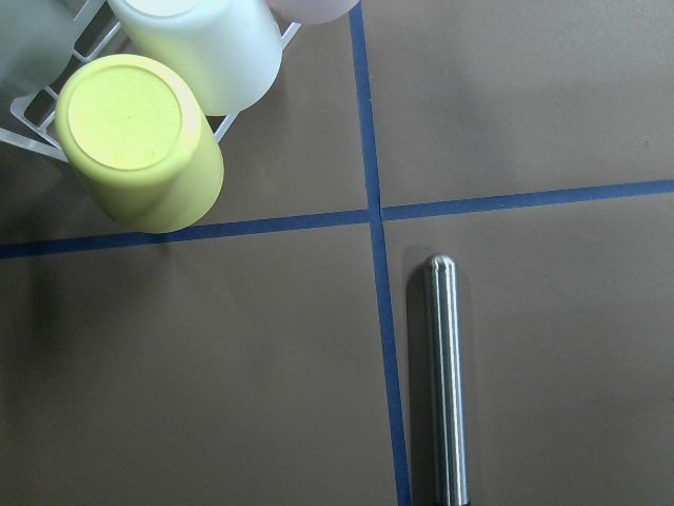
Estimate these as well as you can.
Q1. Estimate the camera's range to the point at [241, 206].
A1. The point at [241, 206] has a depth from the camera of 35.7 centimeters.

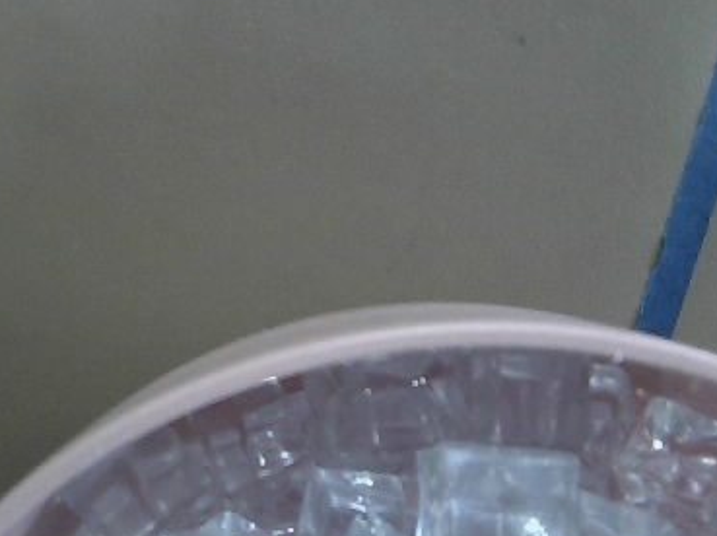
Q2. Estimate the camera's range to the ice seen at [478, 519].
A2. The ice seen at [478, 519] has a depth from the camera of 16.6 centimeters.

